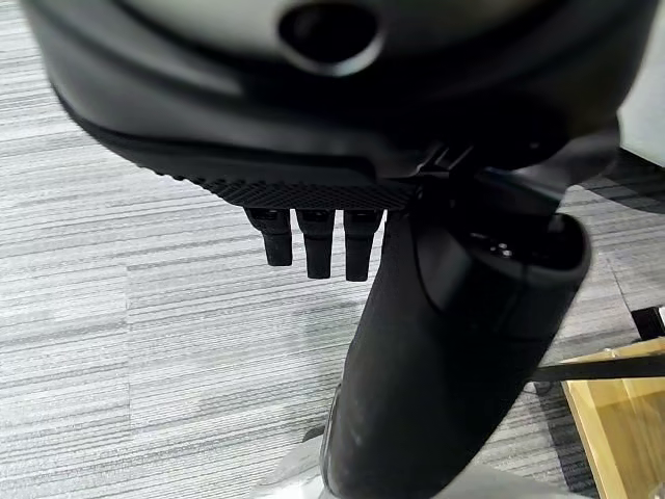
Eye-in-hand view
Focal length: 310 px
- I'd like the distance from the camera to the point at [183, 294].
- 54.2 cm
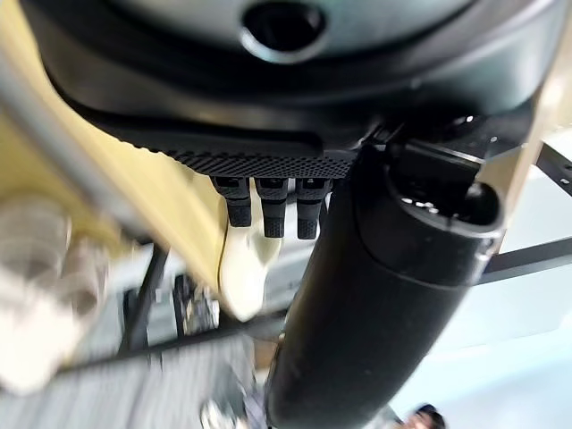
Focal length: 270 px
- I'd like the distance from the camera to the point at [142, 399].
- 83.0 cm
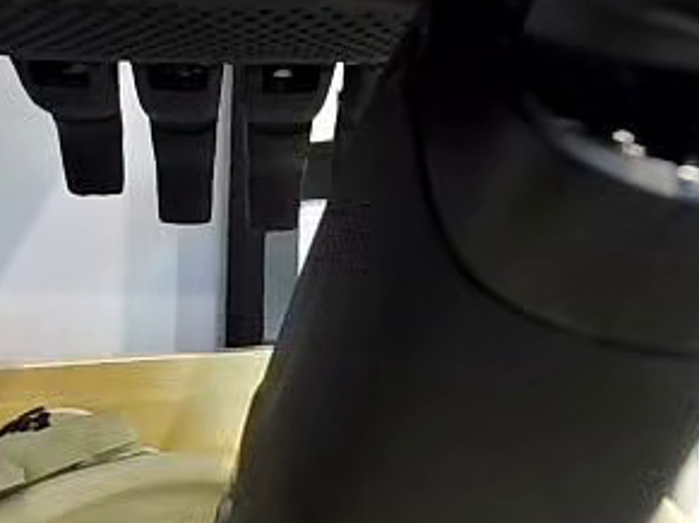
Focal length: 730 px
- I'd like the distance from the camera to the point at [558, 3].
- 5.2 cm
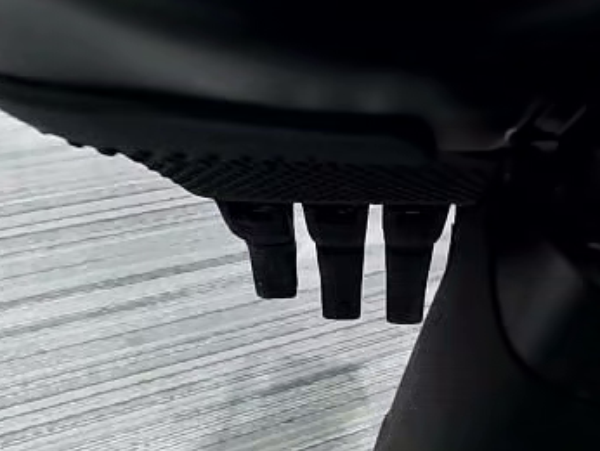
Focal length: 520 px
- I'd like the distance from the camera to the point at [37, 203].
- 63.4 cm
